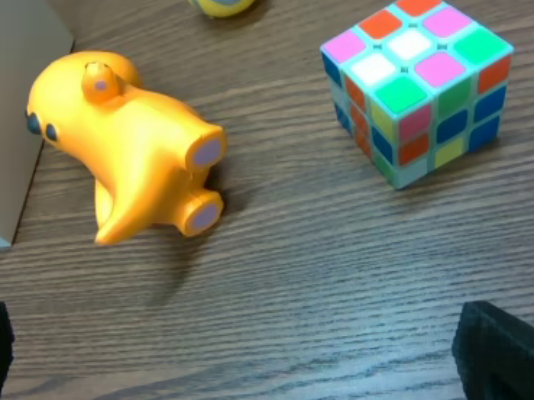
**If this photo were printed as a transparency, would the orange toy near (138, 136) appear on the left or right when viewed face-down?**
Right

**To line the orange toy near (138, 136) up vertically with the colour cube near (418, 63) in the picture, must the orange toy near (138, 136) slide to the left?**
No

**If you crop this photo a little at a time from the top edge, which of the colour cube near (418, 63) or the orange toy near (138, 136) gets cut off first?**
The colour cube

